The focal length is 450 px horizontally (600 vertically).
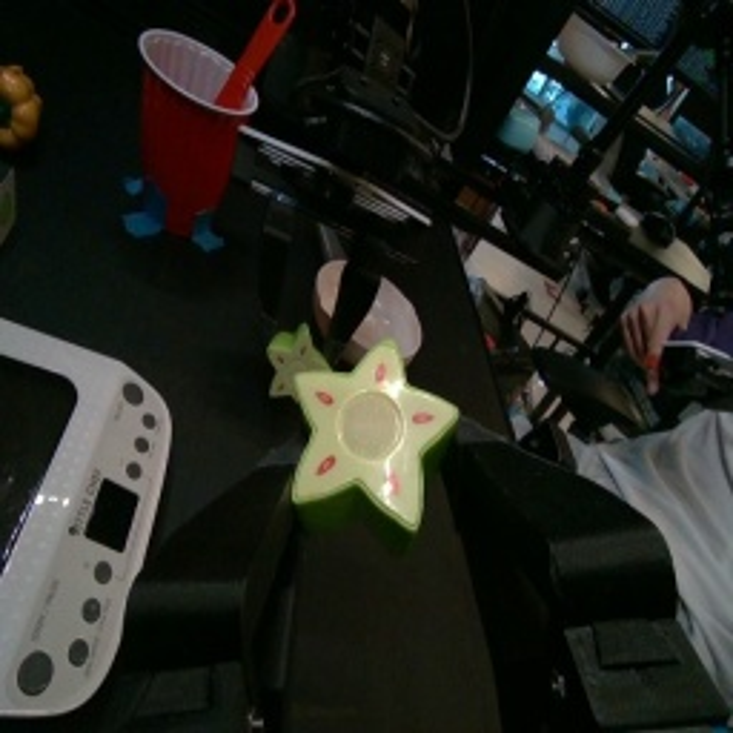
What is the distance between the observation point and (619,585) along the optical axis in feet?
0.238

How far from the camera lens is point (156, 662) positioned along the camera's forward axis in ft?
0.226

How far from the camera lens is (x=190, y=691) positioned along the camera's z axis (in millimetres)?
69

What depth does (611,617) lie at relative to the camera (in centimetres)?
7.2

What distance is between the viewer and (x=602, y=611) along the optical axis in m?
0.072

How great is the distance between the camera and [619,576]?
0.073 m

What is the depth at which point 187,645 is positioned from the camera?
2.71 inches

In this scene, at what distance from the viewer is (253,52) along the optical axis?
1.473 feet

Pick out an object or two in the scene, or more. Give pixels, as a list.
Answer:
- star-shaped green starfruit slice (365,433)
